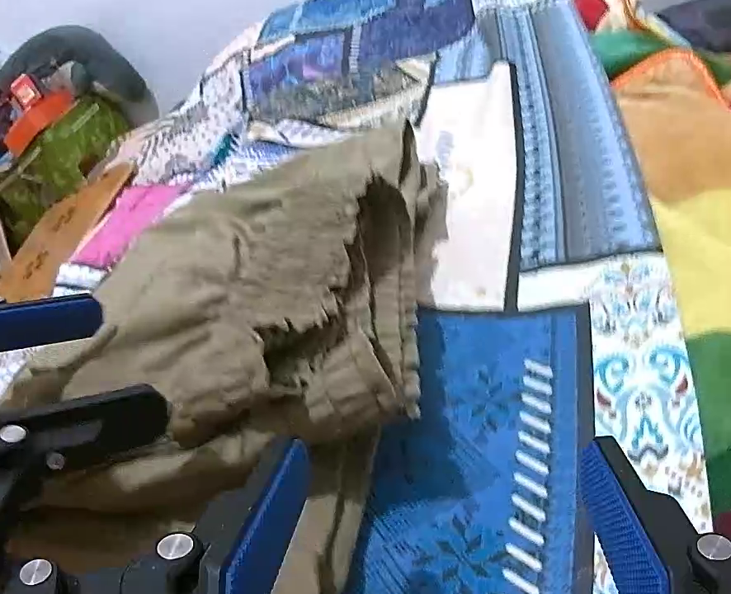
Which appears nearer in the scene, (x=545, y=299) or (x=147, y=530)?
(x=147, y=530)

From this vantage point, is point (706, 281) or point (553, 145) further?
point (553, 145)

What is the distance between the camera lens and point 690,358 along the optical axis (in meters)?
0.19

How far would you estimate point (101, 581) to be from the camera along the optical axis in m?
0.07

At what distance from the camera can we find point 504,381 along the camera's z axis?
0.23 m

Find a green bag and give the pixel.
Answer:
(50, 145)

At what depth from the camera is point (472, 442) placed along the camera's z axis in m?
0.20

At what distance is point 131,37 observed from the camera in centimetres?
157.7

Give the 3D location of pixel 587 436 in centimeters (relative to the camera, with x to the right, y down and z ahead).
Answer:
(8.9, 5.6, 18.7)

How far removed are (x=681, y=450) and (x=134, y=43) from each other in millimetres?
2015

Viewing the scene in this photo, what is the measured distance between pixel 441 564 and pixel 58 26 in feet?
7.14

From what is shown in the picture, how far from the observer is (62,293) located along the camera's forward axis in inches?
23.31

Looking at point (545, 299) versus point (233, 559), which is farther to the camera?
point (545, 299)

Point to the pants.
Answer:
(258, 302)

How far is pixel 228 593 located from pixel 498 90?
0.45 meters

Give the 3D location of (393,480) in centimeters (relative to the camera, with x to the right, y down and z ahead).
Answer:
(1.0, 7.2, 19.3)

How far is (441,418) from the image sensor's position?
215 mm

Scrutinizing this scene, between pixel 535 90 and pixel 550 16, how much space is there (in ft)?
0.48

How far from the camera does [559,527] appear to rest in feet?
0.53
